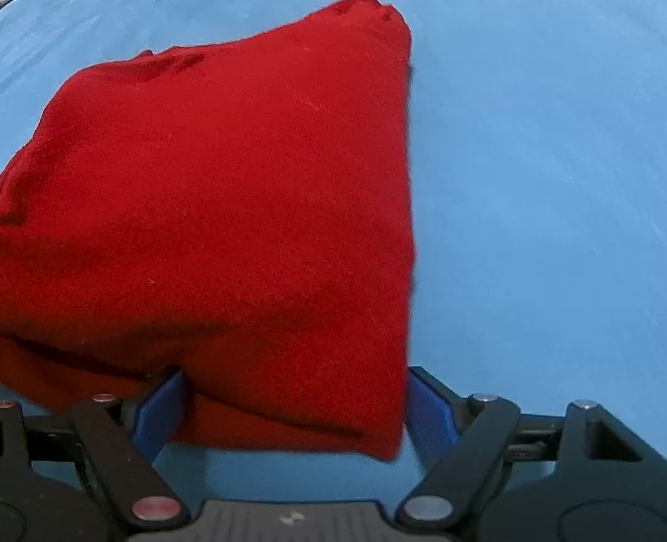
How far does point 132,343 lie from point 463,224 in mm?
117

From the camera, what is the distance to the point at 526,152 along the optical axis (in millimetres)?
185

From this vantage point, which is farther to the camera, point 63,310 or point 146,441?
point 63,310

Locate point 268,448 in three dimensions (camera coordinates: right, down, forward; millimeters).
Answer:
(-17, 47, 116)

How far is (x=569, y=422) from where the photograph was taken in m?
0.081

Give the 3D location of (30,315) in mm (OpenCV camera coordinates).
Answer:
(-93, 14, 119)

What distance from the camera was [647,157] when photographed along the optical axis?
185mm

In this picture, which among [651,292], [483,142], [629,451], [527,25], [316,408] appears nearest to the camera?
[629,451]

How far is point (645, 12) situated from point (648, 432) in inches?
17.67

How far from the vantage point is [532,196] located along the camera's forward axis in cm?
16.9

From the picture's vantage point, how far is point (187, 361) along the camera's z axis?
116 millimetres

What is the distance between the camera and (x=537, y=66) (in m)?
0.237

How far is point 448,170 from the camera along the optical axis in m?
0.178

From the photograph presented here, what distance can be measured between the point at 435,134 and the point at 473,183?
3.3cm

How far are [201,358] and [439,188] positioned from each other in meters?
0.109

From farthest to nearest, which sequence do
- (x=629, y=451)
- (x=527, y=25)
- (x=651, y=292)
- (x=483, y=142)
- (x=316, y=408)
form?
(x=527, y=25) → (x=483, y=142) → (x=651, y=292) → (x=316, y=408) → (x=629, y=451)

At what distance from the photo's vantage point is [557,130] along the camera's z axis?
0.641ft

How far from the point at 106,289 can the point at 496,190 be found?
14.3 cm

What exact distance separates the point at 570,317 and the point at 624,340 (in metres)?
0.021

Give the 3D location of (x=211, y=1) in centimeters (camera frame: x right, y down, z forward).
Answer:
(-9.9, -23.1, 33.6)

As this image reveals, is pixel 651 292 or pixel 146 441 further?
pixel 651 292

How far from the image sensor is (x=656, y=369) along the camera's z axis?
0.121 metres

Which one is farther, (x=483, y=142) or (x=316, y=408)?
(x=483, y=142)
